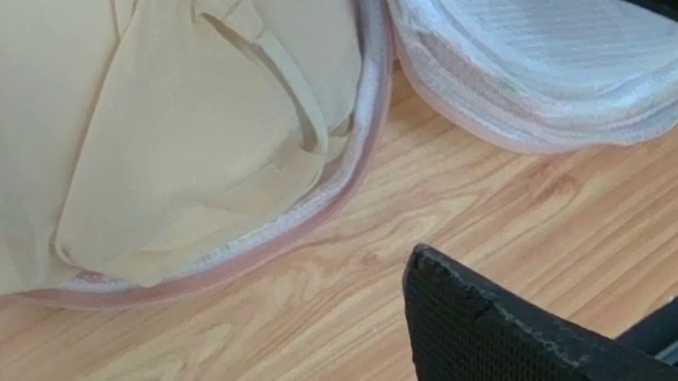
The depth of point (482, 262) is 30.8 centimetres.
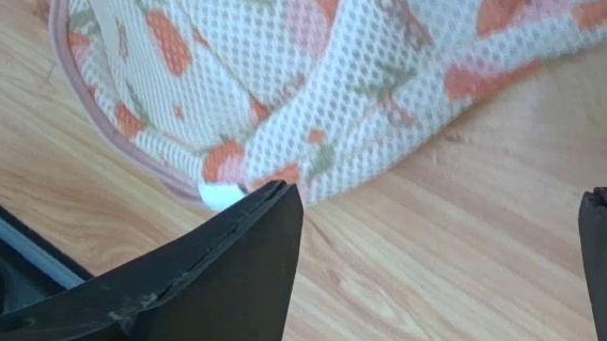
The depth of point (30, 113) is 36.4 centimetres.
